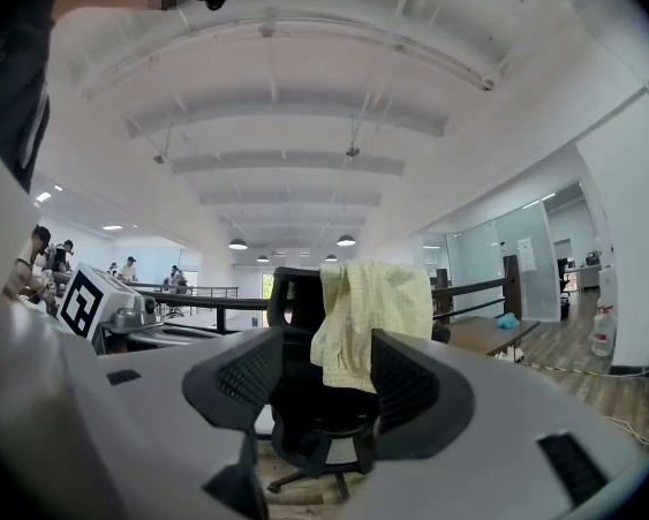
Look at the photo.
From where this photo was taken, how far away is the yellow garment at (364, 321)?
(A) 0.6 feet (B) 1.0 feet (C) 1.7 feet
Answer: A
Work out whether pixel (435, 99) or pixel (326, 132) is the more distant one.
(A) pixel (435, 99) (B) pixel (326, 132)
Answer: B
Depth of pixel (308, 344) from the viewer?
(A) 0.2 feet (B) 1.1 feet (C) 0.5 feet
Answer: B
